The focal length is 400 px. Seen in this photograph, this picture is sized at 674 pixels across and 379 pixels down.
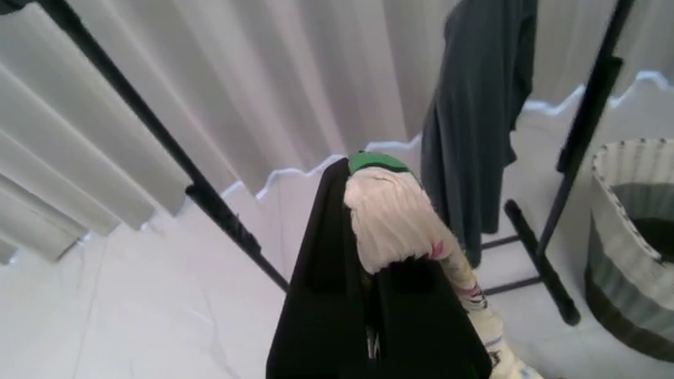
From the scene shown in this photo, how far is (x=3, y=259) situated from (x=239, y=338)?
1248 mm

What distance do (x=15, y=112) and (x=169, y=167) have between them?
1.670ft

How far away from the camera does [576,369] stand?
1060 mm

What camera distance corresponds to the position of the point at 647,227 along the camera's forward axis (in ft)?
3.51

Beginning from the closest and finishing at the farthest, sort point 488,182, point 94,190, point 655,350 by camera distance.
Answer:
point 488,182 < point 655,350 < point 94,190

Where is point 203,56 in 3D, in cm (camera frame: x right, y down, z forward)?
(-39.5, -39.3, 114.3)

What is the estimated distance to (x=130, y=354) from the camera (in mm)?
1353

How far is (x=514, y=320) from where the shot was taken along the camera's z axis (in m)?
1.16

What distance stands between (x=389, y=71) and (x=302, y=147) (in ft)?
1.47

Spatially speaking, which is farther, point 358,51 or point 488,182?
point 358,51

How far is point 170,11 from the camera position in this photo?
3.326 ft

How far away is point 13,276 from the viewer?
5.447 feet

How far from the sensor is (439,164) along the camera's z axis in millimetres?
539

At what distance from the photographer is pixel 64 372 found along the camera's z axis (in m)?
1.37

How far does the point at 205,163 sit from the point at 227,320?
586 millimetres

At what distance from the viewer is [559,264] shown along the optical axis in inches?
47.32

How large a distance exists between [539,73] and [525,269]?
2.304 feet

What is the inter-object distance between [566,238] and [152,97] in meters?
1.36

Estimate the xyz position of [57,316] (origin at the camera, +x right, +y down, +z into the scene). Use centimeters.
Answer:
(-110.3, 50.2, 150.6)

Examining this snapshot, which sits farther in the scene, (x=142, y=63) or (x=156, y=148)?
(x=156, y=148)

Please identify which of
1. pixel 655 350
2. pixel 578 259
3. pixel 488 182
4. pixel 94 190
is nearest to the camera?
pixel 488 182

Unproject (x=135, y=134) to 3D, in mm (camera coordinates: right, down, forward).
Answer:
(-699, -191, 1333)
